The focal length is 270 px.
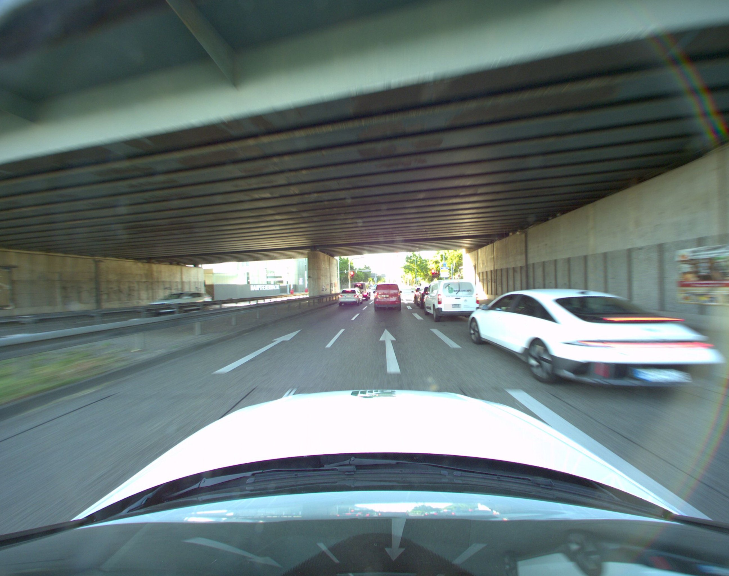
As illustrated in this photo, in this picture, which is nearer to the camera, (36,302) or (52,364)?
(52,364)

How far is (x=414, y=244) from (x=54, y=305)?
96.6 ft

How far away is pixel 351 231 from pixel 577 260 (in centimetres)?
1217

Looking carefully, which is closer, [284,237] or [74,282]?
[284,237]

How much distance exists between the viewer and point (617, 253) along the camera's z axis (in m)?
9.83

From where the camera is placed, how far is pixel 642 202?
8810mm

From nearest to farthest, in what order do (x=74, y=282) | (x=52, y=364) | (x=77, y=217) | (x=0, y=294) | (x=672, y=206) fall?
(x=52, y=364)
(x=672, y=206)
(x=77, y=217)
(x=0, y=294)
(x=74, y=282)

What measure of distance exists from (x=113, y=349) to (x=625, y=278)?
1547cm

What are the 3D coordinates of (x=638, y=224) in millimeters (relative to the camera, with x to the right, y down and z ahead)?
(8848, -2005, 8961)

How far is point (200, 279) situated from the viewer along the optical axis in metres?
37.6

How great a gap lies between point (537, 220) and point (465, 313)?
926 centimetres

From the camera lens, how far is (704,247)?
705cm

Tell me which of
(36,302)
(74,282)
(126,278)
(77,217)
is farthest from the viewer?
(126,278)

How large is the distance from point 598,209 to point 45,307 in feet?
116

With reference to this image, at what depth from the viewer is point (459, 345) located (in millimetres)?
7149

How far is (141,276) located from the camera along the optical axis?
28.7 m

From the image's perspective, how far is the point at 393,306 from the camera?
57.2ft

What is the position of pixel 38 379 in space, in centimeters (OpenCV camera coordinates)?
(-515, 143, 424)

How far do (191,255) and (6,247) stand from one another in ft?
39.3

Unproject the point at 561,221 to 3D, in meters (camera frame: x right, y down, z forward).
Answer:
(9.19, -3.06, 13.07)

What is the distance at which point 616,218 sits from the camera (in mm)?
9843

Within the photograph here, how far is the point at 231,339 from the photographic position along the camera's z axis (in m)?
8.39

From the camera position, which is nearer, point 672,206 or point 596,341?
point 596,341
